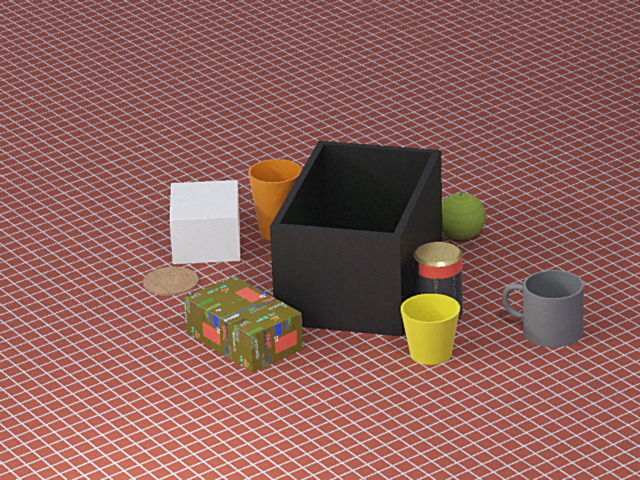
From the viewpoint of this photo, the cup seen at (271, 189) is four hundred seventeen centimetres away.
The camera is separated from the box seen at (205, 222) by four hundred thirteen centimetres.
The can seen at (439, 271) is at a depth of three hundred ninety-one centimetres.
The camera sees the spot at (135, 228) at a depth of four hundred twenty-eight centimetres.
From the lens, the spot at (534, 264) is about four hundred twelve centimetres away.
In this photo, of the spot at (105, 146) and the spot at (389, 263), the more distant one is the spot at (105, 146).
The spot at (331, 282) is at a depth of three hundred ninety-two centimetres.
